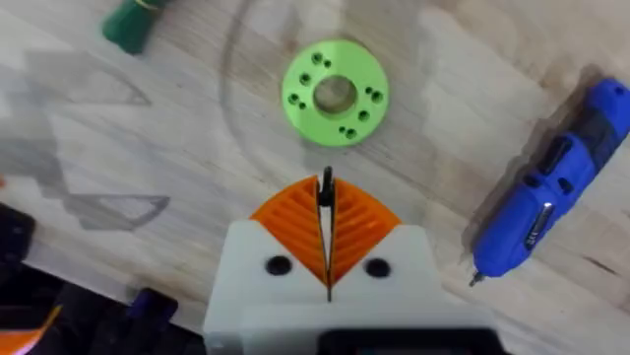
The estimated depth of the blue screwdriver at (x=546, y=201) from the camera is 32.1 cm.
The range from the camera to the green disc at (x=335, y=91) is 31.6 cm.
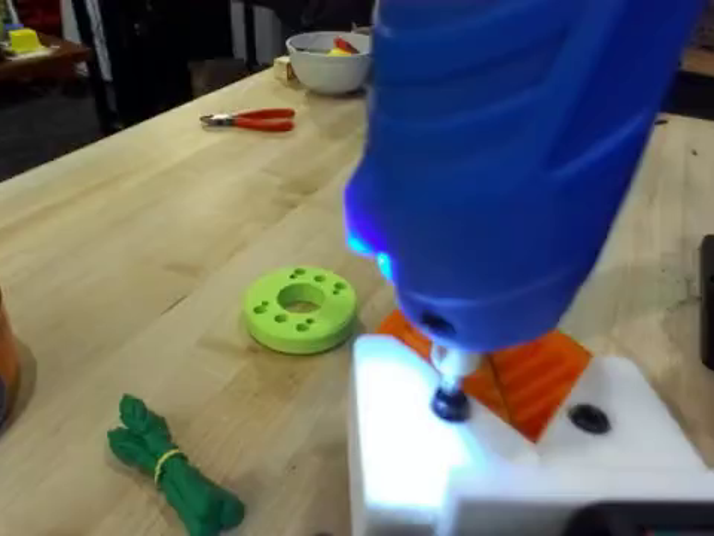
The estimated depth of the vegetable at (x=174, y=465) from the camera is 29.1 cm.
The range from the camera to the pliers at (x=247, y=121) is 75.1 cm.
